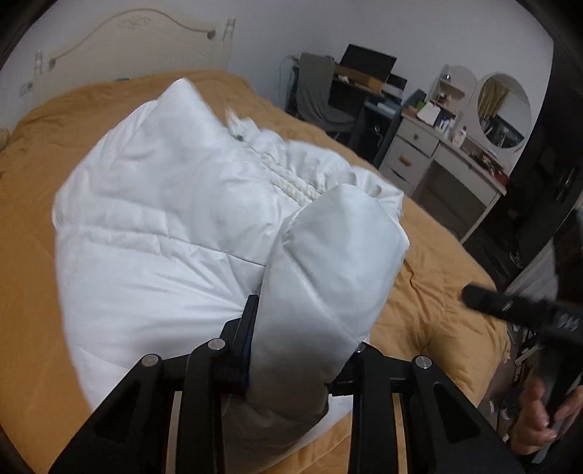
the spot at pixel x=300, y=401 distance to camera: 7.0 centimetres
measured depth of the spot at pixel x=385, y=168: 134.6 centimetres
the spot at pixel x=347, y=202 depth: 8.0 centimetres
